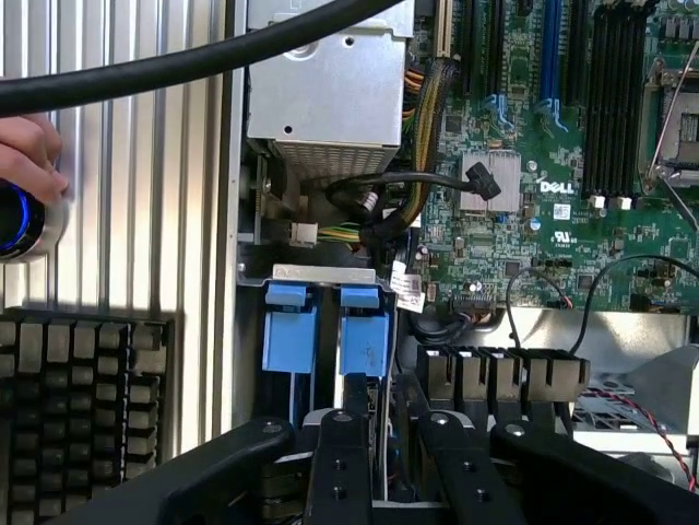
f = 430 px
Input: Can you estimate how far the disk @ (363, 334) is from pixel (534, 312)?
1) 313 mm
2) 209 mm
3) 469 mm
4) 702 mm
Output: 2
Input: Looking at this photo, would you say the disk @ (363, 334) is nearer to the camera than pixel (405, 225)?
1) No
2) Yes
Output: 2
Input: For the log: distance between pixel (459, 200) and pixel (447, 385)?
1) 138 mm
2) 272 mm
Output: 1
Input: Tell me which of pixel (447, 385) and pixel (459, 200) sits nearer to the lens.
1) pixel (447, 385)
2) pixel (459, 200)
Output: 1
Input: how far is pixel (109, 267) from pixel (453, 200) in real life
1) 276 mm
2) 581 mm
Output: 1
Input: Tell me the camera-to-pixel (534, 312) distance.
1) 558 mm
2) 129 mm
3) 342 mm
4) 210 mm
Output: 3
